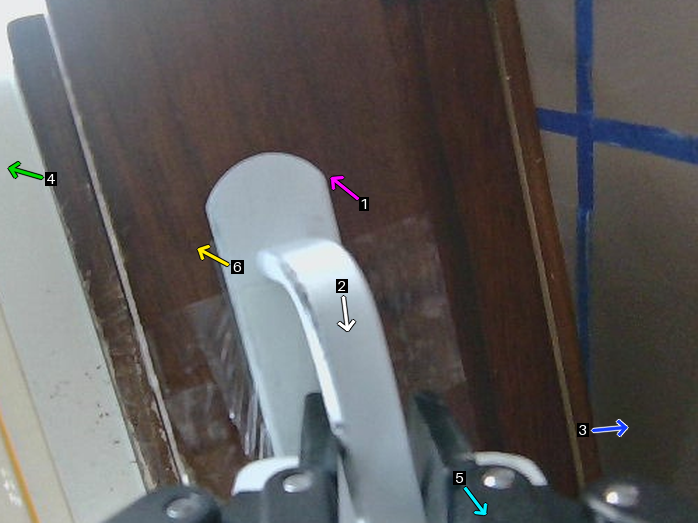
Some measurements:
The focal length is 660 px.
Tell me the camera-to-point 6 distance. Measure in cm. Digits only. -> 16.2
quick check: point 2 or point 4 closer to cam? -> point 2
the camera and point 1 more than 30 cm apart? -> no
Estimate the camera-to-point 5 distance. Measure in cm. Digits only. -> 9.9
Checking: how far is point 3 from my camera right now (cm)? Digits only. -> 30.0
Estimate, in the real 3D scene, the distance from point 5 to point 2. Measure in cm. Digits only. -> 4.7
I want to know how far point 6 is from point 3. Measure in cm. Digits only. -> 22.7
